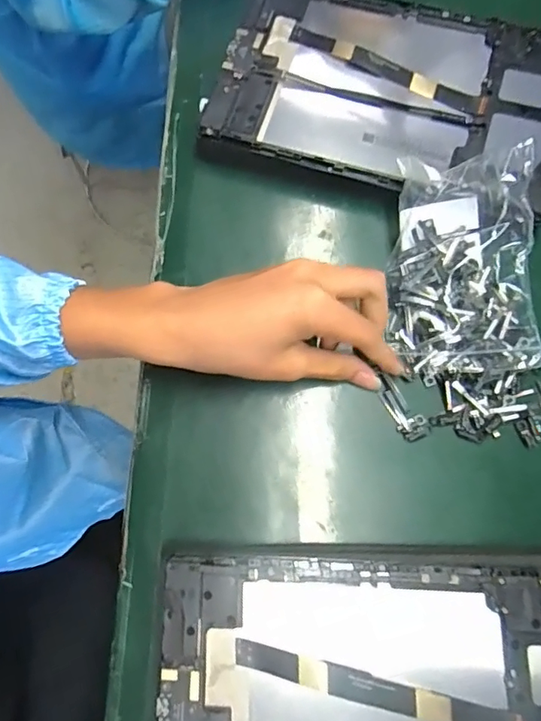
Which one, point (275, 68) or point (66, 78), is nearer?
point (275, 68)

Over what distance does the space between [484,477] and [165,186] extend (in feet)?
1.13

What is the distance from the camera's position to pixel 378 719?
275 mm

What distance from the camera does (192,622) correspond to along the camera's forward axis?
0.917ft

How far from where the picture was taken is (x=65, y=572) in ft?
1.15

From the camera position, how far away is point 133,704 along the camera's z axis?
0.29 metres

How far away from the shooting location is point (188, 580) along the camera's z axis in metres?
0.28

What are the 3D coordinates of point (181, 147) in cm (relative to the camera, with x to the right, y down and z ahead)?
(-6.9, -16.4, 37.8)

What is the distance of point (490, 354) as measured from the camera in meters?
0.34

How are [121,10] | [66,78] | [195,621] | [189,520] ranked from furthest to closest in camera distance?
[66,78] → [121,10] → [189,520] → [195,621]

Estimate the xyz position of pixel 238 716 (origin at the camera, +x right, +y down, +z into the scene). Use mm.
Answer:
(-18, 187, 273)

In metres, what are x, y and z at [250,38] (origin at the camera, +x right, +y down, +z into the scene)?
(-0.016, -0.240, 0.370)

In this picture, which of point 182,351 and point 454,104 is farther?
point 454,104

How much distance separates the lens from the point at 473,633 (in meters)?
0.37

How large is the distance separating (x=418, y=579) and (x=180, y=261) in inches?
9.83

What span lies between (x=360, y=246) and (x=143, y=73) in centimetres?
43.7

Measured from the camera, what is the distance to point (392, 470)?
1.519ft

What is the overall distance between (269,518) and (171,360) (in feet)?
0.38

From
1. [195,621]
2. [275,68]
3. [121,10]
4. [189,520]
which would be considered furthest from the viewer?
[121,10]

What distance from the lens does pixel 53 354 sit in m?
0.31

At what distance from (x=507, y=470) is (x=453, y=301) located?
0.18 m

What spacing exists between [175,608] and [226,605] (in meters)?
0.03

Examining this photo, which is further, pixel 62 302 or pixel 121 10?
pixel 121 10
